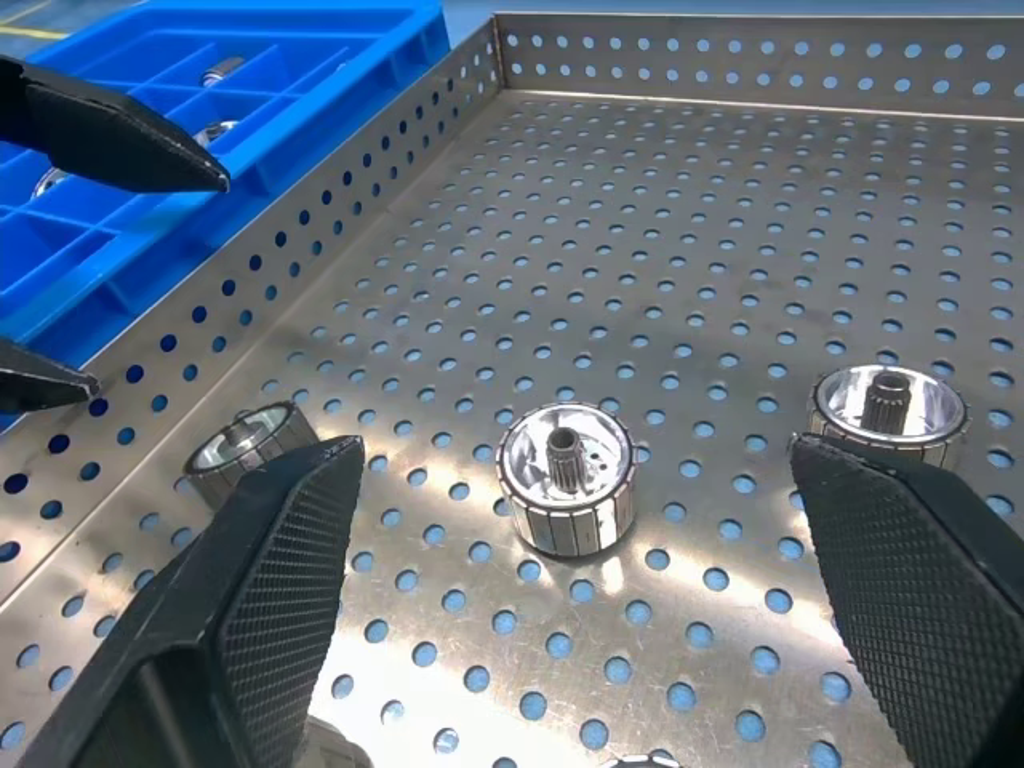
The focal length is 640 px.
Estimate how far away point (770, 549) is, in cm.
18.0
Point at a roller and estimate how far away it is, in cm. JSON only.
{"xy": [565, 476], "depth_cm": 17.4}
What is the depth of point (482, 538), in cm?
19.6
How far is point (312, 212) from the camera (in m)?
0.290
